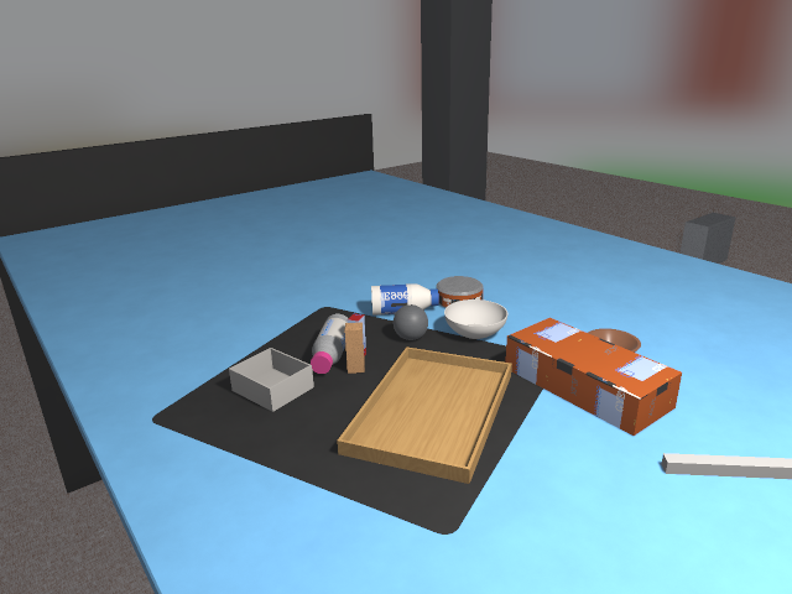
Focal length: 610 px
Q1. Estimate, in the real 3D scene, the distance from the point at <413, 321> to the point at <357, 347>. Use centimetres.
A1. 12 centimeters.

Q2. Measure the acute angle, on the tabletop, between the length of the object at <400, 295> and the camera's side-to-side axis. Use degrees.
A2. 3 deg.

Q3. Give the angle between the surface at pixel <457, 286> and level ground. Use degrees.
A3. 1 deg.

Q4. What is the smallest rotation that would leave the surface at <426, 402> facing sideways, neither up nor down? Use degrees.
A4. 90 deg.

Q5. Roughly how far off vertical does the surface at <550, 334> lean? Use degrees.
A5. 90 deg.

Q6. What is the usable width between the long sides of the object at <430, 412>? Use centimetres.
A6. 15 centimeters.

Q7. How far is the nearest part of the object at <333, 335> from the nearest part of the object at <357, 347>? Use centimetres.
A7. 1 centimeter.

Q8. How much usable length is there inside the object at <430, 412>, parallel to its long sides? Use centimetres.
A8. 23 centimeters.

